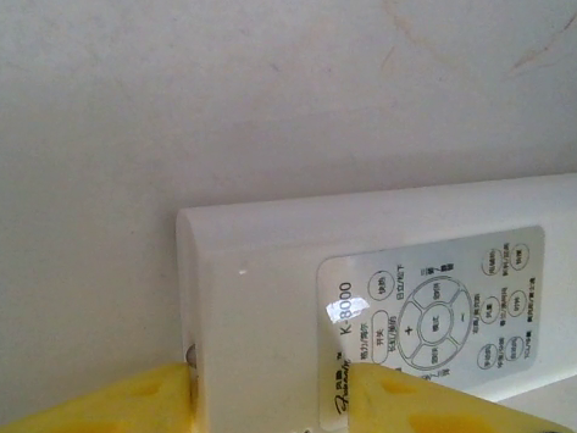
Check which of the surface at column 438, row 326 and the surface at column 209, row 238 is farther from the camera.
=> The surface at column 438, row 326.
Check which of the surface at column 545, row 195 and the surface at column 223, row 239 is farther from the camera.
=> The surface at column 545, row 195.
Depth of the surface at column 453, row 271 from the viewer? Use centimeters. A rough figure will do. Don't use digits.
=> Ten centimetres.
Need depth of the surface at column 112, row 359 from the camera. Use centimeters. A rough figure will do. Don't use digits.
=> Nine centimetres.
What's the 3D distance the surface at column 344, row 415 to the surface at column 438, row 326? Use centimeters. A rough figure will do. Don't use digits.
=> Three centimetres.
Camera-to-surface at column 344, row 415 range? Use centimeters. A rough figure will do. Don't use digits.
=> Nine centimetres.
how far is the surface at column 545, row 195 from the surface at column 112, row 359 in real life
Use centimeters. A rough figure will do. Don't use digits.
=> Ten centimetres.
